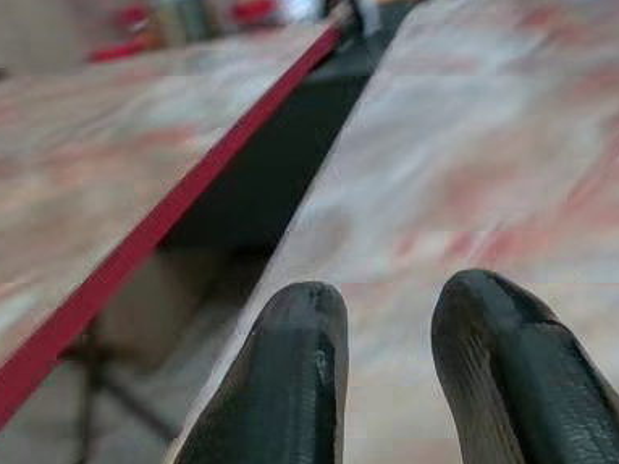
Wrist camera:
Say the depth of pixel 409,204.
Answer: 0.315 metres
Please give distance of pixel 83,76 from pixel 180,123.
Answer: 0.353 metres
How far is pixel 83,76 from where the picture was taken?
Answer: 0.833 metres
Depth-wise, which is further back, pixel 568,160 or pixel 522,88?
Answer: Pixel 522,88
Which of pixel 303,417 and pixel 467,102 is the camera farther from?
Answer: Pixel 467,102
